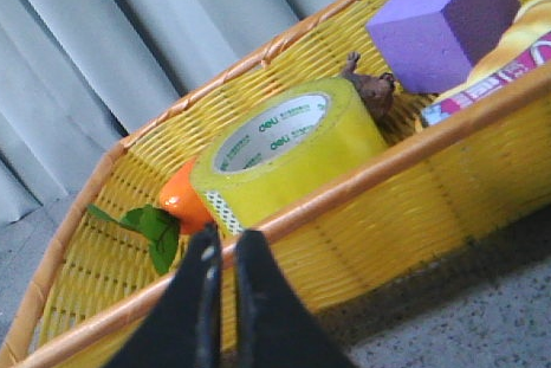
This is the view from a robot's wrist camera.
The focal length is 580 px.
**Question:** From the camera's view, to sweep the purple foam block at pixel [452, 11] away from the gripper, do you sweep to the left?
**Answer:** no

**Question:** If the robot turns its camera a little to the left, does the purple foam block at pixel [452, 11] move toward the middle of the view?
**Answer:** no

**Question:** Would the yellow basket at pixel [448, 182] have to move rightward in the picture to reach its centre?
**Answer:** no

